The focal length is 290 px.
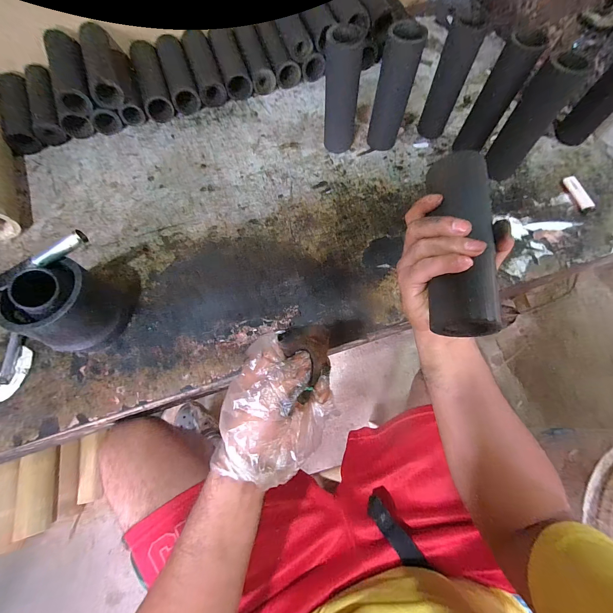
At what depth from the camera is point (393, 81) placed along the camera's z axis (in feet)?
1.494

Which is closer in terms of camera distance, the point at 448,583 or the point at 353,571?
the point at 448,583

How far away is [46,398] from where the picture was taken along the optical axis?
399 millimetres

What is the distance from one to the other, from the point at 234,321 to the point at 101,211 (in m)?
0.342

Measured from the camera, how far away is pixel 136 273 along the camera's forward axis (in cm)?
47.7

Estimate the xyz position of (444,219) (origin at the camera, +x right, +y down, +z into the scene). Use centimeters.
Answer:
(12.4, -7.8, 25.9)

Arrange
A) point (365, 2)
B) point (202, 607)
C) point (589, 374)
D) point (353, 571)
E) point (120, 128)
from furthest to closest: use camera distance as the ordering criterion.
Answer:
point (589, 374)
point (120, 128)
point (365, 2)
point (353, 571)
point (202, 607)

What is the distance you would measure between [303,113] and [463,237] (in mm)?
517

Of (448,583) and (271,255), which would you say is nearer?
(448,583)

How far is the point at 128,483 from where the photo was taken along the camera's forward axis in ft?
1.251

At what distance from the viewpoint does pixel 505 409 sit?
298 mm

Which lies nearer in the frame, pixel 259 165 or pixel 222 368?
pixel 222 368

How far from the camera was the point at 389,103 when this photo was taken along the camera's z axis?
1.583 feet

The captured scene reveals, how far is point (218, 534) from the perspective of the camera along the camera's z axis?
26.0cm

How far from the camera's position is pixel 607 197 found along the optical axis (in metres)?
0.508

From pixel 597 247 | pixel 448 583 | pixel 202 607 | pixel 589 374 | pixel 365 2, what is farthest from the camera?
pixel 589 374

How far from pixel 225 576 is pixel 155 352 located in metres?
0.286

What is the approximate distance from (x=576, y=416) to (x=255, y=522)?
103.2 centimetres

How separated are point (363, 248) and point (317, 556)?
0.445 metres

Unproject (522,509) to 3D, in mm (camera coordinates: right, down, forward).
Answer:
(207, 194, 276)

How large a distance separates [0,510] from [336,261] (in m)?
1.003

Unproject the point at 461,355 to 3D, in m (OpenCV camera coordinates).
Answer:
(0.163, 0.051, 0.304)

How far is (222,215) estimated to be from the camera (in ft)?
1.700
